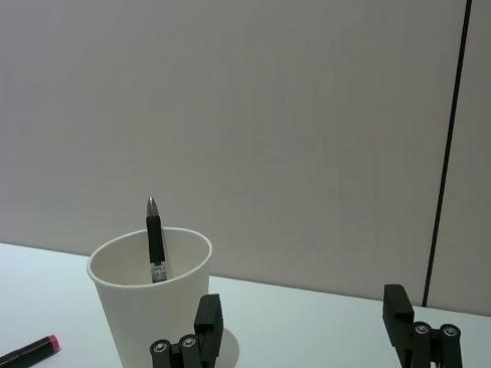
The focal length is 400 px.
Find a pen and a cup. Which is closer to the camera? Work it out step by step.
Pen: at (153, 221), depth ≈ 33.1 cm
Cup: at (145, 310), depth ≈ 26.7 cm
Depths: 26.7 < 33.1
Closer: cup
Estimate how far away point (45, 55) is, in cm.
43.4
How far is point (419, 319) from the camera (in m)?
0.411
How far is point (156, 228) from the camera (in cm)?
33.1
